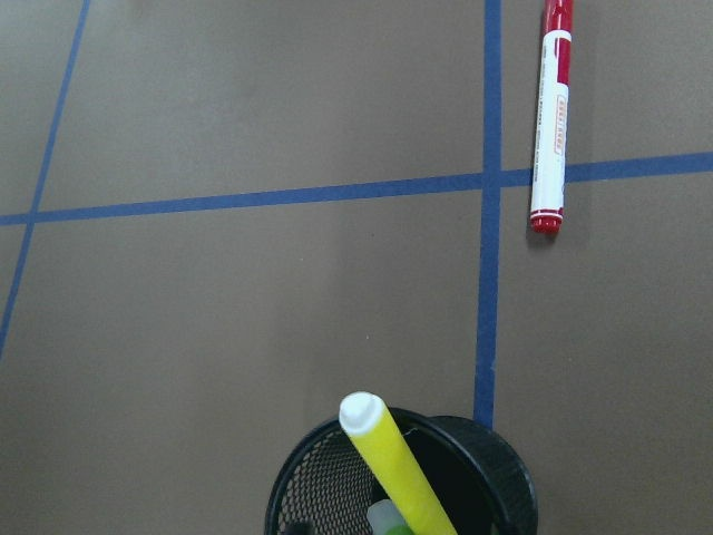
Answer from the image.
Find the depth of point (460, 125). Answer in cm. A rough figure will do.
Roughly 31cm.
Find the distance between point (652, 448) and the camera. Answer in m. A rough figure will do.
Close to 0.23m.
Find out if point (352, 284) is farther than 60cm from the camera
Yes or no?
No
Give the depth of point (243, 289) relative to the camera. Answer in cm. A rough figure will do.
Roughly 34cm.
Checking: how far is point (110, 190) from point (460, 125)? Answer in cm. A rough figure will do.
It's about 29cm.
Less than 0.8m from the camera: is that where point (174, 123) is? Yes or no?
Yes
